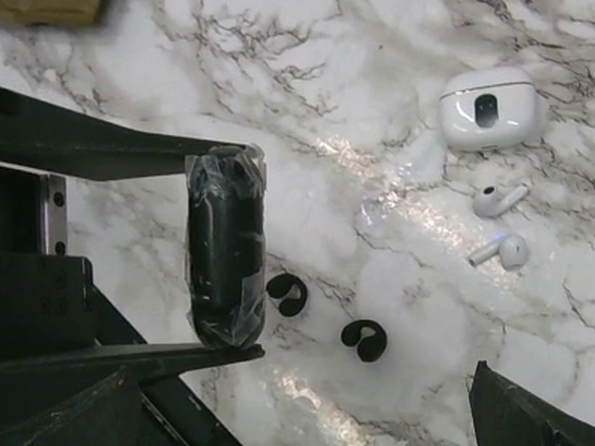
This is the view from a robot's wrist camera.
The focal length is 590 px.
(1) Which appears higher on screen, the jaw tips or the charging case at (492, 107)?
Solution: the charging case at (492, 107)
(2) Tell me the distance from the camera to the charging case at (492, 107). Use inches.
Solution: 12.7 inches
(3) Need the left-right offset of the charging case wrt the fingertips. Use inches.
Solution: 3.9 inches to the right
